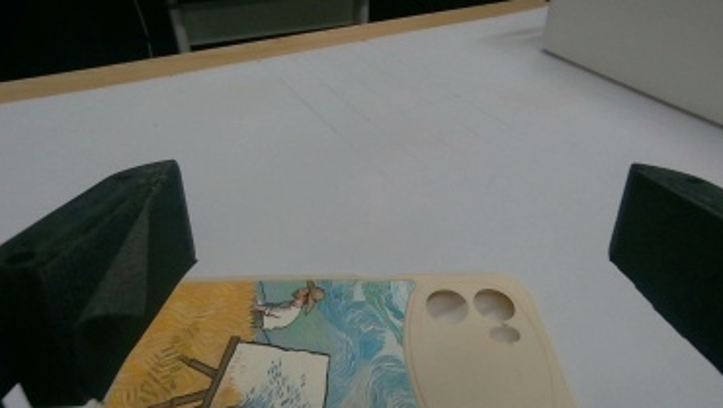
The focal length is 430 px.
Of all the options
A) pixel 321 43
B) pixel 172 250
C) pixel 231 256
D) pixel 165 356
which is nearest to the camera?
pixel 172 250

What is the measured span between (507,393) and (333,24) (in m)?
2.001

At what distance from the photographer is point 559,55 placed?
43.3cm

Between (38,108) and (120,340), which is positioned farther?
(38,108)

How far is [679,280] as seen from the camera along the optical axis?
0.073 meters

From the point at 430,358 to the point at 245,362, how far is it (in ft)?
0.246

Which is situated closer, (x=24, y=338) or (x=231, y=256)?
(x=24, y=338)

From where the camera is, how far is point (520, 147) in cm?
30.9

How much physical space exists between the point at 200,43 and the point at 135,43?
232 millimetres

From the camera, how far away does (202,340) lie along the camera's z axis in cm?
17.2

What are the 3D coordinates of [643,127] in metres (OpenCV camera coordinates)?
(0.233, -0.063, 0.337)

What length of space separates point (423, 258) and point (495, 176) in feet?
0.310

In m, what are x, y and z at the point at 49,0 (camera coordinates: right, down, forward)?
(-1.008, -0.659, 1.413)

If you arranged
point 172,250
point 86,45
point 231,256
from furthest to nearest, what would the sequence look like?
point 86,45 → point 231,256 → point 172,250

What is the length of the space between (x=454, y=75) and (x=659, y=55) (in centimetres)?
17.6

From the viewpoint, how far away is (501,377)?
0.173 m

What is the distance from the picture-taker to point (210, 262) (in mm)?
219

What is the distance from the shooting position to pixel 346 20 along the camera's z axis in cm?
195.8

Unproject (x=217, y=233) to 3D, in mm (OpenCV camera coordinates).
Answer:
(-78, 16, 234)

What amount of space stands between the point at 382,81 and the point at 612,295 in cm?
26.6

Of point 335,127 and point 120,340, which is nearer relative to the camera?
point 120,340

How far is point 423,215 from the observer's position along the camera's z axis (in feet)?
0.817

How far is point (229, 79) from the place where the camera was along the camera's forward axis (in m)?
0.385
